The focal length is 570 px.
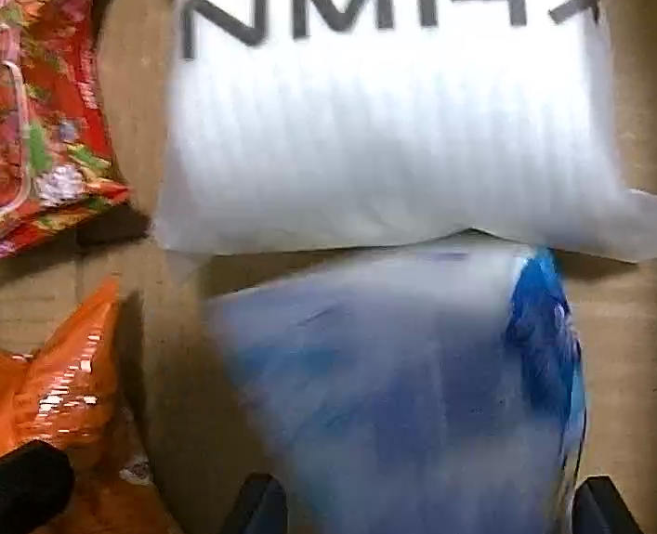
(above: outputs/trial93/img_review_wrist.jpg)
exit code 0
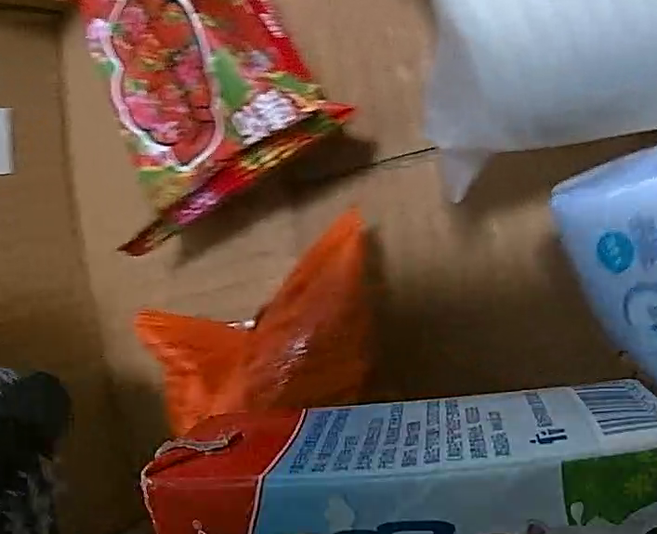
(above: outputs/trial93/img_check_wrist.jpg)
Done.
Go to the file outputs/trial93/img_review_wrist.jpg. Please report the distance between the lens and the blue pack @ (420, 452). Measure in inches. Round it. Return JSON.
{"estimate_in": 4}
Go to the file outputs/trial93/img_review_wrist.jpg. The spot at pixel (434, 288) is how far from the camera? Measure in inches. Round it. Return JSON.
{"estimate_in": 4}
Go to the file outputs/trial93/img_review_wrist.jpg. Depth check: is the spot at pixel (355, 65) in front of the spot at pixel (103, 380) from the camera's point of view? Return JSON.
{"estimate": true}
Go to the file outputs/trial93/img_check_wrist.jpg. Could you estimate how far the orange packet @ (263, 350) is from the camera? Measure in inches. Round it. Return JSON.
{"estimate_in": 5}
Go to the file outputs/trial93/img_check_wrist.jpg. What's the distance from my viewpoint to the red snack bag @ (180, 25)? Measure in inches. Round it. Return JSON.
{"estimate_in": 6}
